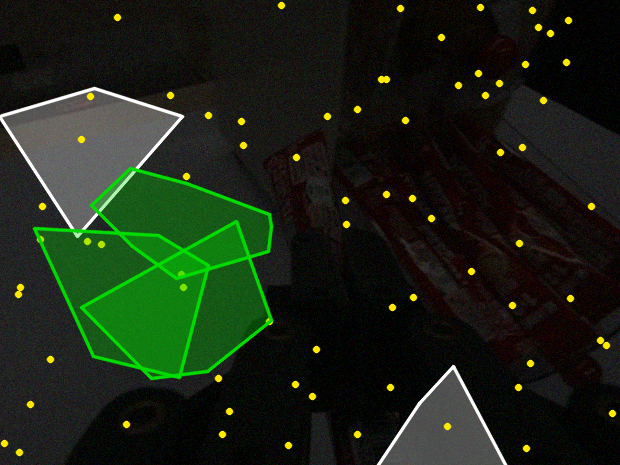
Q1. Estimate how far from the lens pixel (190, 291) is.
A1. About 25.0 centimetres

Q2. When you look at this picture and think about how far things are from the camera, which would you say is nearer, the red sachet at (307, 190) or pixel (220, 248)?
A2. The red sachet at (307, 190)

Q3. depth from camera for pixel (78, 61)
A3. About 193.0 centimetres

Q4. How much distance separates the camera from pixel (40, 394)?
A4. About 20.2 centimetres

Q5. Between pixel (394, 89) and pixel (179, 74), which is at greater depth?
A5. Pixel (179, 74)

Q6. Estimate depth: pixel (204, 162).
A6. About 34.1 centimetres

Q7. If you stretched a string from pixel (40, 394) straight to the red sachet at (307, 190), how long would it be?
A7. About 17.1 centimetres

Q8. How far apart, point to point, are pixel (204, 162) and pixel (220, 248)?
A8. About 9.8 centimetres

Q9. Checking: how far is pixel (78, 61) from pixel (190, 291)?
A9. About 213.3 centimetres

